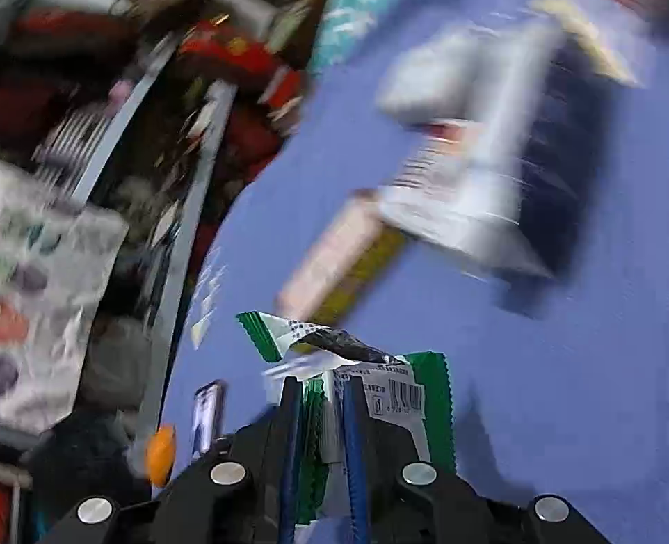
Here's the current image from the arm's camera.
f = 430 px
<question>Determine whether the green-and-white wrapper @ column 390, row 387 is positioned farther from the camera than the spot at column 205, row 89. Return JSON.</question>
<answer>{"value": false}</answer>
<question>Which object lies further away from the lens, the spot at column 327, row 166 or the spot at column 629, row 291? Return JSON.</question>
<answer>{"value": "spot at column 327, row 166"}</answer>
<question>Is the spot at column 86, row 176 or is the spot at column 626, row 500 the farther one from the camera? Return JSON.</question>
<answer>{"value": "spot at column 86, row 176"}</answer>
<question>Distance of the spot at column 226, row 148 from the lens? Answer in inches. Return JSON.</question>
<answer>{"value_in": 73.0}</answer>
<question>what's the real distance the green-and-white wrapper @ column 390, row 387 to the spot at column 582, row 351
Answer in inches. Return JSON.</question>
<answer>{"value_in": 2.8}</answer>
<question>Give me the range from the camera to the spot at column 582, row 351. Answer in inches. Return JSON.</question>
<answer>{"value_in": 5.2}</answer>
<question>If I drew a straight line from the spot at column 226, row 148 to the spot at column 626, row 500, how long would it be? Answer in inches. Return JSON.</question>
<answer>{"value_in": 77.1}</answer>
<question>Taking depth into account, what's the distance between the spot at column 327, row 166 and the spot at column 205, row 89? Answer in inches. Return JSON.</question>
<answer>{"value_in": 70.5}</answer>
